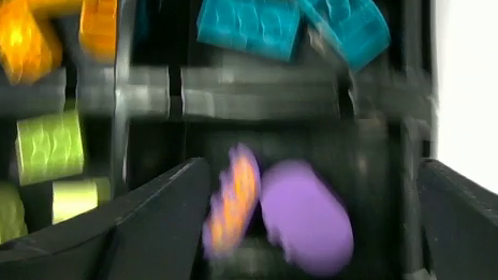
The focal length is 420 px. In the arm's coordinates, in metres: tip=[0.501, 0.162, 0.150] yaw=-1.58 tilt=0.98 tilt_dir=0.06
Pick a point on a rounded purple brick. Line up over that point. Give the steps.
Rounded purple brick: pixel (306, 220)
Where the gripper would land: (336, 164)
Offset right in the image ≈ -0.017 m
Offset up in the image ≈ -0.033 m
Image right, in the arm's axes = (cos(yaw), sin(yaw)) = (cos(-1.58), sin(-1.58)) = (-0.009, -1.000)
Image up, in the arm's axes = (-sin(yaw), cos(yaw)) = (1.000, -0.009)
Move = offset right * image right + offset up * image up = -0.017 * (-0.009, -1.000) + (-0.033) * (1.000, -0.009) = (-0.033, 0.017) m
New position = tip + move = (0.501, 0.162) + (-0.033, 0.017) = (0.468, 0.179) m
Distance to move = sqrt((-0.033)^2 + 0.017^2) = 0.037 m
Lined up before the move (within 0.02 m)? 0.037 >= 0.02, so no
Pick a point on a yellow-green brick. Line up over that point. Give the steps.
Yellow-green brick: pixel (48, 140)
Where the gripper would land: (336, 164)
Offset right in the image ≈ -0.198 m
Offset up in the image ≈ 0.016 m
Image right, in the arm's axes = (cos(yaw), sin(yaw)) = (cos(-1.58), sin(-1.58)) = (-0.009, -1.000)
Image up, in the arm's axes = (-sin(yaw), cos(yaw)) = (1.000, -0.009)
Move = offset right * image right + offset up * image up = -0.198 * (-0.009, -1.000) + 0.016 * (1.000, -0.009) = (0.018, 0.198) m
New position = tip + move = (0.501, 0.162) + (0.018, 0.198) = (0.519, 0.360) m
Distance to move = sqrt(0.018^2 + 0.198^2) = 0.199 m
Lined up before the move (within 0.02 m)? 0.199 >= 0.02, so no
